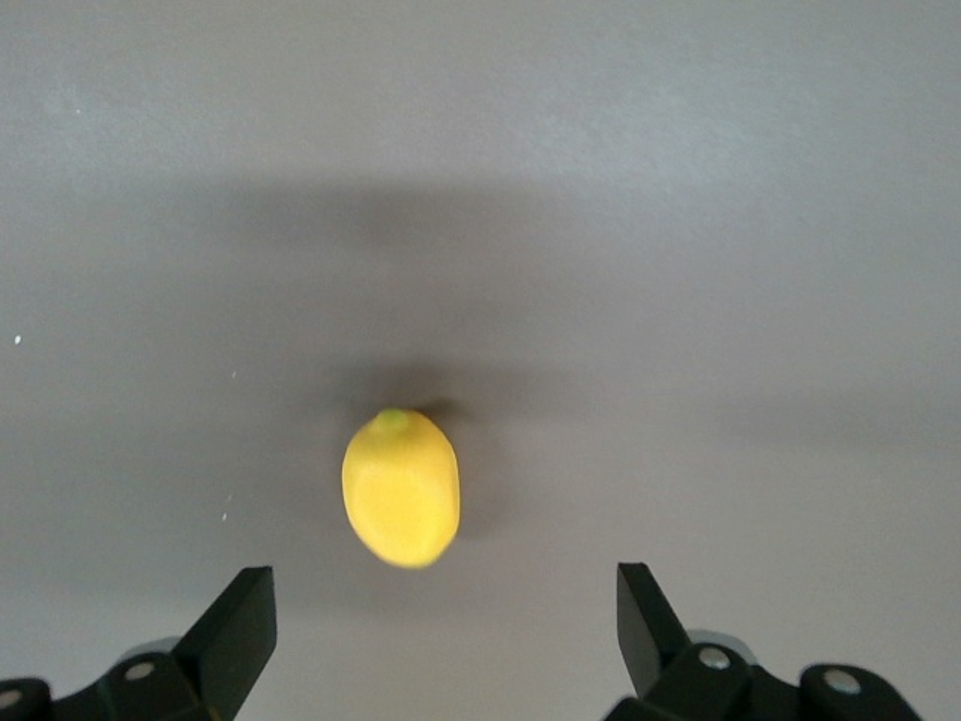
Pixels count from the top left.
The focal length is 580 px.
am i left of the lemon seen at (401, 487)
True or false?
False
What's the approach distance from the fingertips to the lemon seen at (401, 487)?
5 inches
